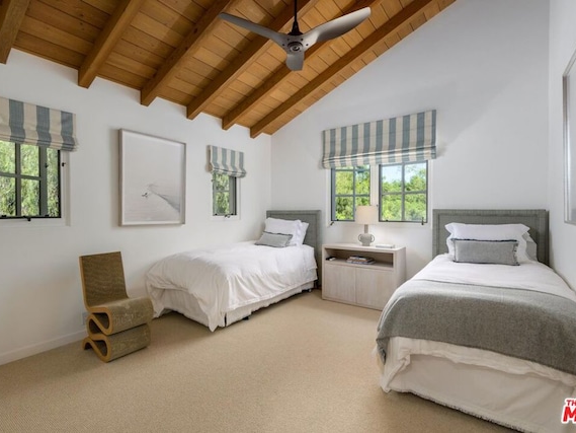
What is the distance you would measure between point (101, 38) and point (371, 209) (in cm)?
342

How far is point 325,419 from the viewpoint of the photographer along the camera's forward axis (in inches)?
68.8

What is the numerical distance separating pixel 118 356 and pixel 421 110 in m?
4.30

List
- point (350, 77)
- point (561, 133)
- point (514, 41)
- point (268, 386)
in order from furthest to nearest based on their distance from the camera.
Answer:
point (350, 77) → point (514, 41) → point (561, 133) → point (268, 386)

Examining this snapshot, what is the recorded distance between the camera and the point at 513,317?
161cm

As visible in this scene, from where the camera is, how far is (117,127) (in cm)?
319

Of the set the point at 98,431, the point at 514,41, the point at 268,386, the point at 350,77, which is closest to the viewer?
the point at 98,431

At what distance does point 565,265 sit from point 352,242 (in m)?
2.39

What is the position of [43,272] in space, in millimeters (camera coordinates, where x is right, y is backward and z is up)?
(-2231, -2641, -506)

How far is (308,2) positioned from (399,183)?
244cm

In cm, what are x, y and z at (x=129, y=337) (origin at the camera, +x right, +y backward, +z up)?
(-138, -252, -105)

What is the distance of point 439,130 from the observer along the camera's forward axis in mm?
3678

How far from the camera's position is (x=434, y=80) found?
12.3 ft

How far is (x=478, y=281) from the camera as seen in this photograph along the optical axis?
2.11 metres

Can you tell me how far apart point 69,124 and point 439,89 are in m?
4.18

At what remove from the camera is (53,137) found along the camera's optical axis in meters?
2.65

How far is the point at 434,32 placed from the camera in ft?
12.4

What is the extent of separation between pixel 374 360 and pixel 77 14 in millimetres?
3806

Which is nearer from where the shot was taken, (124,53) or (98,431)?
(98,431)

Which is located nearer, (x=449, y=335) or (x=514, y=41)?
(x=449, y=335)

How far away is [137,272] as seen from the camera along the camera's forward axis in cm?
335

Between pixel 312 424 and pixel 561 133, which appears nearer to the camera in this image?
pixel 312 424

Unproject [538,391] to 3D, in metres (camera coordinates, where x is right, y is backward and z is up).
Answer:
(1.35, -1.58, -0.94)
